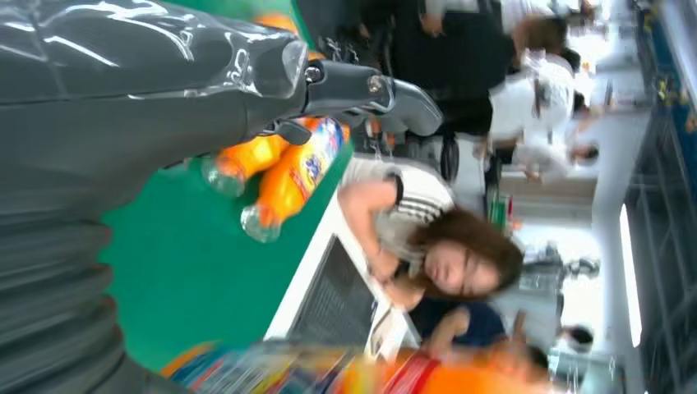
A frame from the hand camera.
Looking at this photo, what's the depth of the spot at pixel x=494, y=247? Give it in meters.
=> 0.896 m
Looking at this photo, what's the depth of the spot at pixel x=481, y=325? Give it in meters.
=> 1.853 m
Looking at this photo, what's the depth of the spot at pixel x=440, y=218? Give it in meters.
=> 0.937 m
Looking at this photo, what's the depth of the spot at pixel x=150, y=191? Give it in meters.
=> 0.420 m
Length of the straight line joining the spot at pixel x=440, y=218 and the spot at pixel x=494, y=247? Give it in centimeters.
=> 15.1 cm
